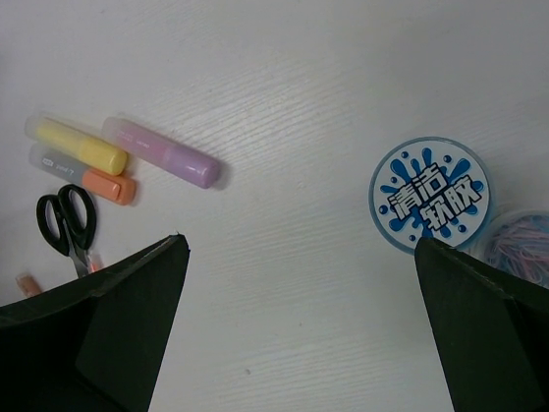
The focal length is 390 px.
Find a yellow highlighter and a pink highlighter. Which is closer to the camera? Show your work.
Yellow highlighter: at (81, 146), depth ≈ 33.7 cm
Pink highlighter: at (198, 168), depth ≈ 30.0 cm
Depths: 30.0 < 33.7
Closer: pink highlighter
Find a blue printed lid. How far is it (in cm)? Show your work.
Location: (430, 185)
Endpoints: (368, 200), (489, 188)
Size in the image = √((489 - 368)² + (200 - 188)²) = 122 px
True size ≈ 6.1 cm
Depth = focal length × true size / size in the image = 390 × 6.1 / 122 = 19.5 cm
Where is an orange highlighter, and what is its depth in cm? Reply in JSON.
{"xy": [118, 190], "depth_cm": 32.7}
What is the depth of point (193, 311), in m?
0.326
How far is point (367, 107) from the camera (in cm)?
27.7
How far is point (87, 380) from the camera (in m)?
0.083
